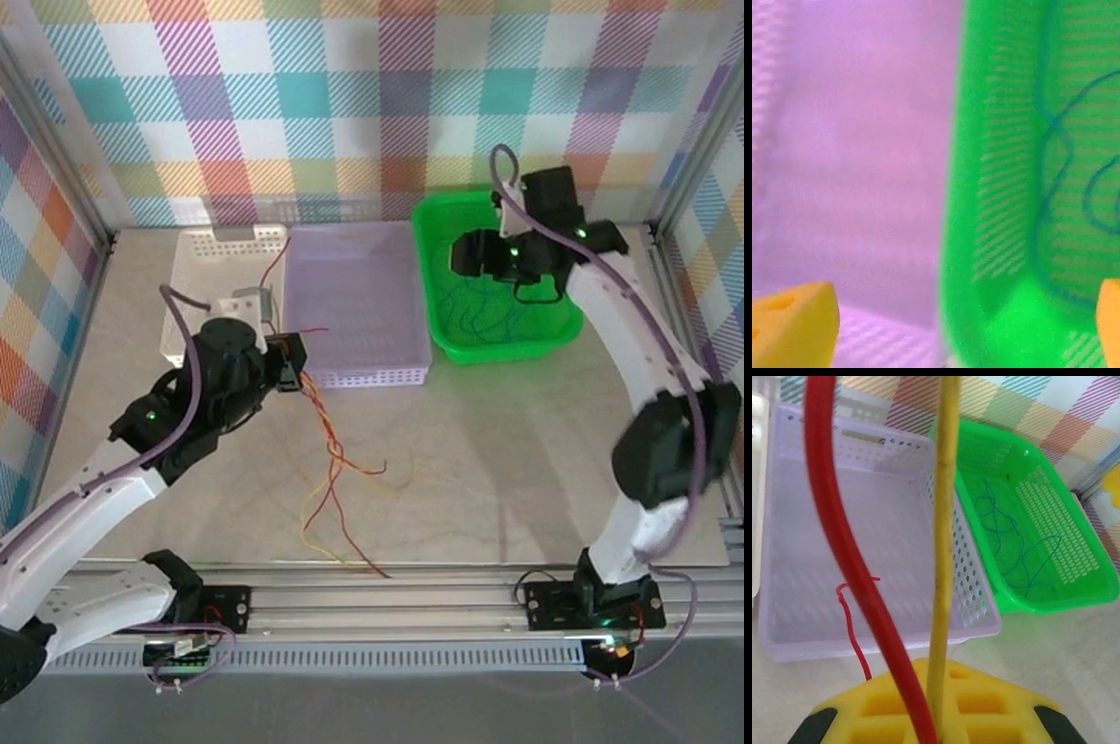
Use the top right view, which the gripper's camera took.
Teleop check — nudging the hand 9 in forward, would it still be short of the green basket at pixel x=991, y=159? Answer yes or no.
No.
teleop check: sideways distance from claw to the green basket at pixel x=991, y=159 in inches? Use signs: + is right.
+0.7
